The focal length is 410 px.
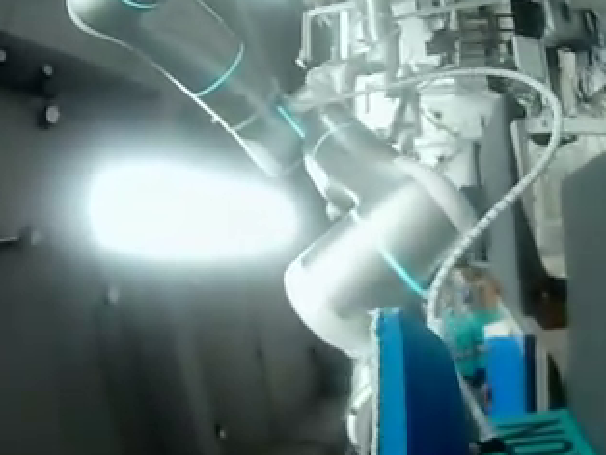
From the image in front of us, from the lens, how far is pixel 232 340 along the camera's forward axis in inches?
154.70

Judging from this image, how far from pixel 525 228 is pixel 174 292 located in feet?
9.476

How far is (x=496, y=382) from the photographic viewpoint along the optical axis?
1.286 m

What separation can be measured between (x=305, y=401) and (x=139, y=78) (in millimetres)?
4295

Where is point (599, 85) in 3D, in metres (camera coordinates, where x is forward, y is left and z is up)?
(1.611, -1.412, 0.828)

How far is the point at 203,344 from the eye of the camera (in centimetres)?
351.7

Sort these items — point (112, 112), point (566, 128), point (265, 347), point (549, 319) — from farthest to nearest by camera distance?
point (265, 347)
point (112, 112)
point (549, 319)
point (566, 128)

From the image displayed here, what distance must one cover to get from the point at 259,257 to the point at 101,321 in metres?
2.391

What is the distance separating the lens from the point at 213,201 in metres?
3.332

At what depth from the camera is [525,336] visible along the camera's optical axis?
1151 millimetres

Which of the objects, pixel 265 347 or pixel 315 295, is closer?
pixel 315 295

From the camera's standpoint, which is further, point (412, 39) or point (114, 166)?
point (412, 39)

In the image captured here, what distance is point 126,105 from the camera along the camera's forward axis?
293.3 cm

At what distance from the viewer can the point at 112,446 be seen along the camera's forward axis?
7.625ft

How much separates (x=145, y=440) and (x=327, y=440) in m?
3.142

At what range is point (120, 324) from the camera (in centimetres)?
271.0

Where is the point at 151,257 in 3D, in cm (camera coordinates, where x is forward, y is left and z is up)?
(312.2, 123.0, -17.8)

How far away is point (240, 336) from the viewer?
4.069 meters

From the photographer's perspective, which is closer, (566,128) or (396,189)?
(396,189)

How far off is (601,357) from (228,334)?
3.779 m

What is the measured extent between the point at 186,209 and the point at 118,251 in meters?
0.599

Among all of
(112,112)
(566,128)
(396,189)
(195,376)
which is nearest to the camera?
(396,189)

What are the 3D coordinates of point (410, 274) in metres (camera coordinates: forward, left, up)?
(0.322, -0.087, -0.038)
